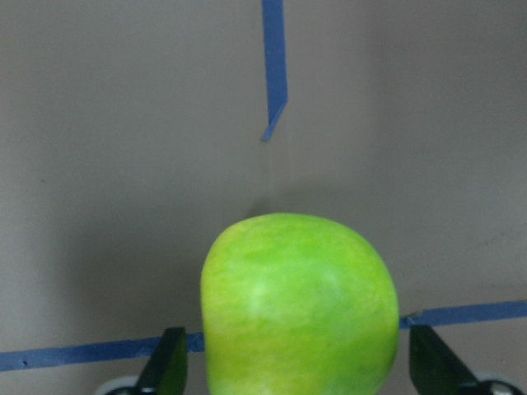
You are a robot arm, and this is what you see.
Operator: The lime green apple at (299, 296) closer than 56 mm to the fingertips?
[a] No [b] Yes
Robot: b
